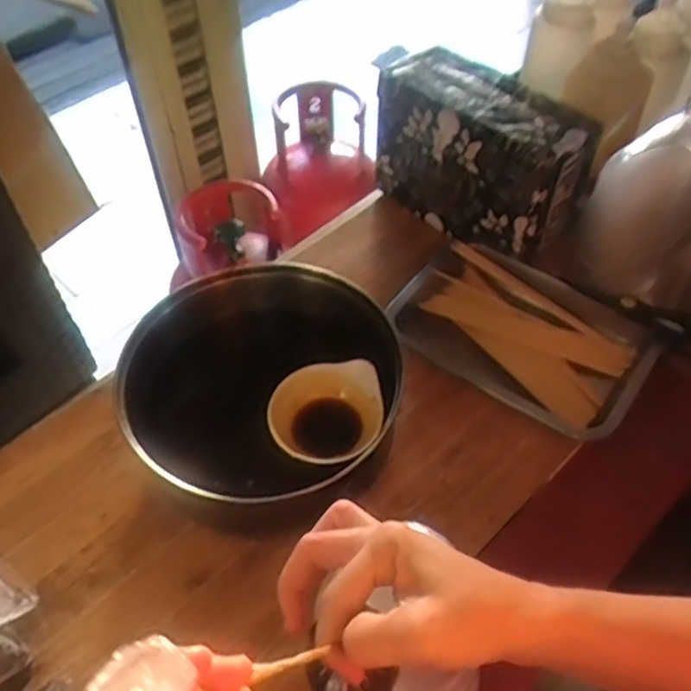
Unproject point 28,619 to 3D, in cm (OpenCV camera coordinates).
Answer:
(-26.5, 22.9, 57.9)

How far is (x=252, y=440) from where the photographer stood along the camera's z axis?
61.0 centimetres

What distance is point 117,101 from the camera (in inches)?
90.37

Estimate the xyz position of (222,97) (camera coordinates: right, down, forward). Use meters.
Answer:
(-0.254, -0.512, 1.427)

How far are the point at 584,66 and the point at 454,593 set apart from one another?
0.75 metres

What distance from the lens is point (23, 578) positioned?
0.60 metres

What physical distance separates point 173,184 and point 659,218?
1044 mm

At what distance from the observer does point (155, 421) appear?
590mm

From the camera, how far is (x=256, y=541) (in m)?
0.61

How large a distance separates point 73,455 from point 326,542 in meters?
0.40

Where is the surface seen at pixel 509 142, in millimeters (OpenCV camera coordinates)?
(167, -207, 709)

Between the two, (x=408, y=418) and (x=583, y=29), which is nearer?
(x=408, y=418)

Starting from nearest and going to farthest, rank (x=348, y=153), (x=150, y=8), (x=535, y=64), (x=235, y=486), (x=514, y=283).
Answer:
(x=235, y=486), (x=514, y=283), (x=535, y=64), (x=150, y=8), (x=348, y=153)

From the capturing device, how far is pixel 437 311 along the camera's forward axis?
76.8cm

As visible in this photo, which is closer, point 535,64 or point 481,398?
point 481,398

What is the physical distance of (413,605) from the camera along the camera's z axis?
0.33 metres

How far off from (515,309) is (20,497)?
54.1 centimetres

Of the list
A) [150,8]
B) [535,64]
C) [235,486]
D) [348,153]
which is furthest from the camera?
[348,153]

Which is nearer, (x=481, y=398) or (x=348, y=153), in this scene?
(x=481, y=398)

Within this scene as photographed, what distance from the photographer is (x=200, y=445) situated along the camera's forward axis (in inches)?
23.49

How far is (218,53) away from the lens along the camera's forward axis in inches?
53.12

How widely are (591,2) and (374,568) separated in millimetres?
678

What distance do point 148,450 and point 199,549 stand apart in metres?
0.10
